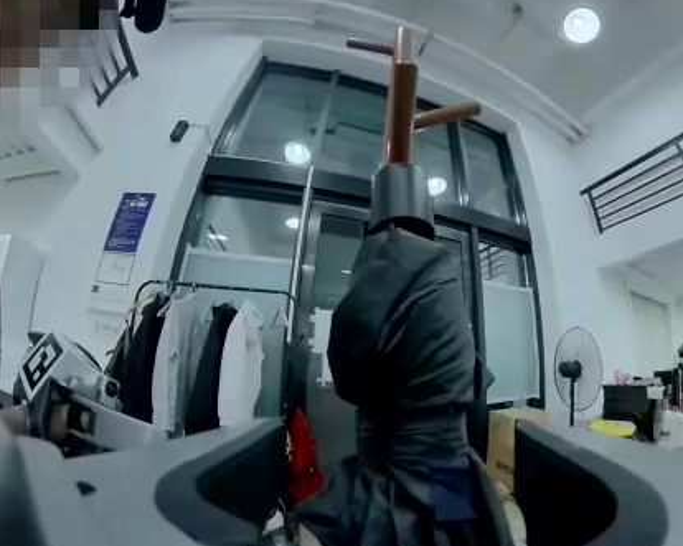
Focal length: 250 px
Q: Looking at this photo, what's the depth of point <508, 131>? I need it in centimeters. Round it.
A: 296 cm
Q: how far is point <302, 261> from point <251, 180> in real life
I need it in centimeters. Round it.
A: 82 cm
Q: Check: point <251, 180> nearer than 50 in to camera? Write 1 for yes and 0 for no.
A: 0
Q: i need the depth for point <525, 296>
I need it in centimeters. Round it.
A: 228 cm
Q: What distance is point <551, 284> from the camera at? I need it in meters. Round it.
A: 2.08 m
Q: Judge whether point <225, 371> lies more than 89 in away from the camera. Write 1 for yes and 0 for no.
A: 0
